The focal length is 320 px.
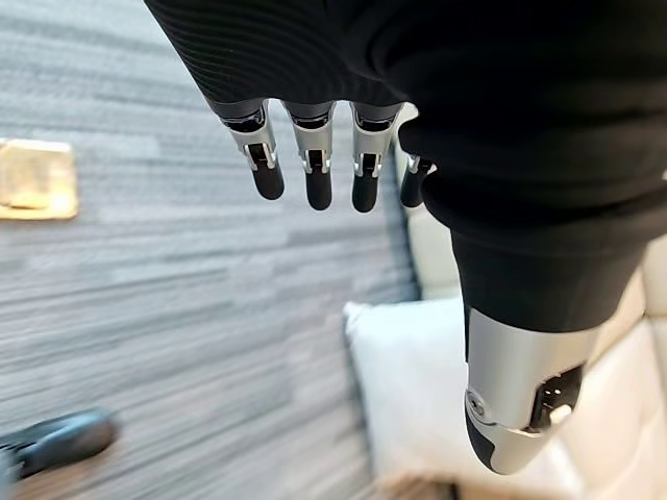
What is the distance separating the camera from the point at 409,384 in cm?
66.9

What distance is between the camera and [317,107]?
126 mm

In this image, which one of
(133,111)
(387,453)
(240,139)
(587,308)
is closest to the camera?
(587,308)

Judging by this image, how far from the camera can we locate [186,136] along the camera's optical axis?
2.024 ft

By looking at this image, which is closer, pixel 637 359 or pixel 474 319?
pixel 474 319

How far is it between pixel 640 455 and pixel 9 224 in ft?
3.92

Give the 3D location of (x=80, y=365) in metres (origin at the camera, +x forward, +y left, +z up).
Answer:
(0.494, 0.397, -0.146)

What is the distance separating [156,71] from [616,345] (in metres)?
1.06

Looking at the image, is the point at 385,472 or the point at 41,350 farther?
the point at 385,472

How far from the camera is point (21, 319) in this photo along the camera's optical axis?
1.510ft

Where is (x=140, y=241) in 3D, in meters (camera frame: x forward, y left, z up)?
(0.558, 0.345, 0.048)

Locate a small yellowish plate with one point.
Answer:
(35, 179)

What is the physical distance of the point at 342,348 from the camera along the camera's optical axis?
0.77m

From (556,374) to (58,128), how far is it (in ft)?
2.30

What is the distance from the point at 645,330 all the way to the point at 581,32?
1061 millimetres

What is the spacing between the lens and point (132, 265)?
0.55 metres

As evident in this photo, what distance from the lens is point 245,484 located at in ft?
1.98

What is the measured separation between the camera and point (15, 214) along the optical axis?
1.526 feet

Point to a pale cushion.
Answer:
(412, 391)
